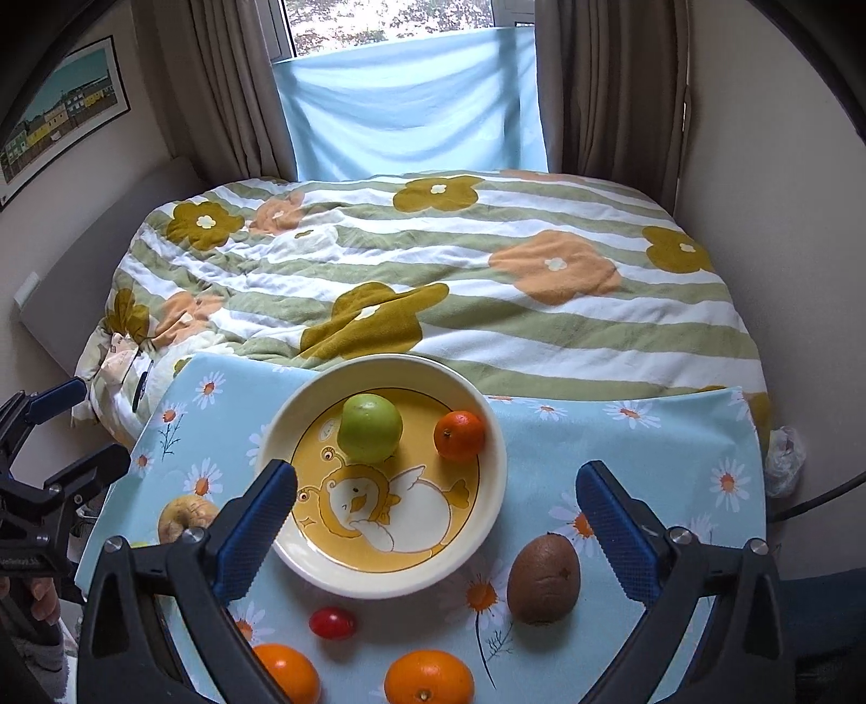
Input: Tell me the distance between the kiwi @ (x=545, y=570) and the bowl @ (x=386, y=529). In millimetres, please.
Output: 121
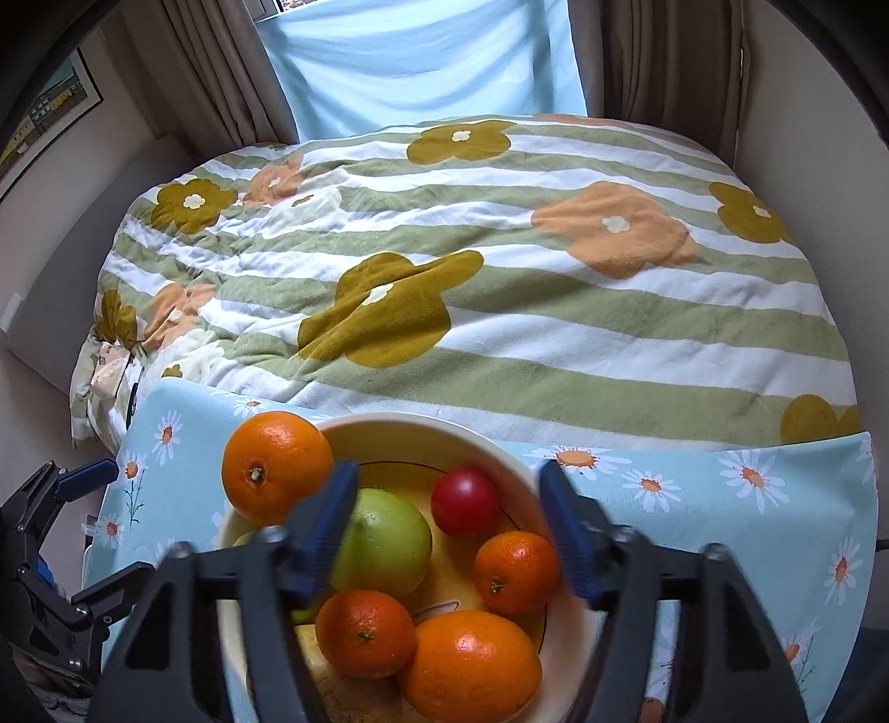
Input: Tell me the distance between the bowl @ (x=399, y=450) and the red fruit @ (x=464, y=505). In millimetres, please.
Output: 48
